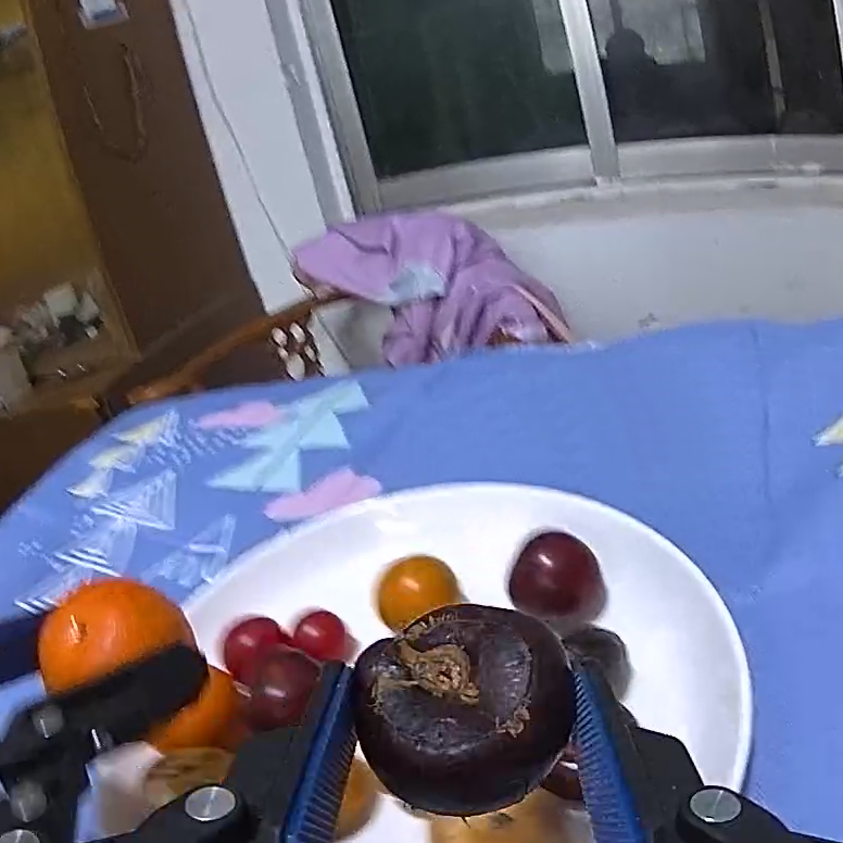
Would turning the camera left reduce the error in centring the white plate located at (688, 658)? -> no
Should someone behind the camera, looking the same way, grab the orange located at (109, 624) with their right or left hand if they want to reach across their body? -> right
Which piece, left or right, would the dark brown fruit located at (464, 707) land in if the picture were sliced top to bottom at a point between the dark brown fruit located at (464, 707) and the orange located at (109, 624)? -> right
